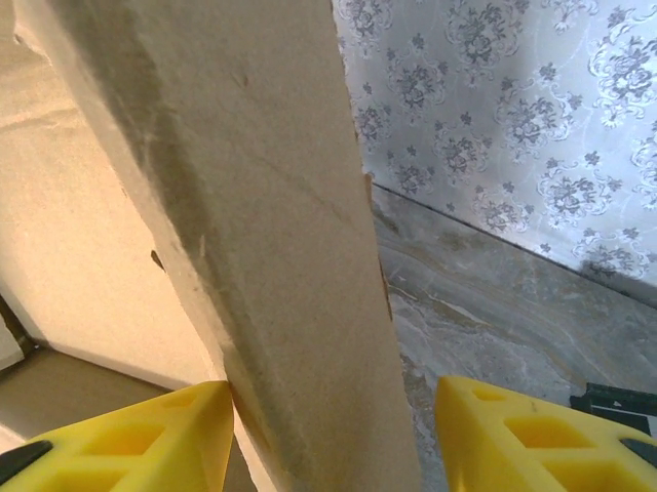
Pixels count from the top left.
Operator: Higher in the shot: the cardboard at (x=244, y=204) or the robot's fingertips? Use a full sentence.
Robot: In the shot, the cardboard at (x=244, y=204) appears higher than the robot's fingertips.
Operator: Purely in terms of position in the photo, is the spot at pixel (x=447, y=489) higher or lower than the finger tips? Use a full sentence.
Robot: The spot at pixel (x=447, y=489) is lower in the photo.
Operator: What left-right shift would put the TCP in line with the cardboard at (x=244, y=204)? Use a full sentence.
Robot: Taken left-right from the claw, the cardboard at (x=244, y=204) is located 15 mm to the left.
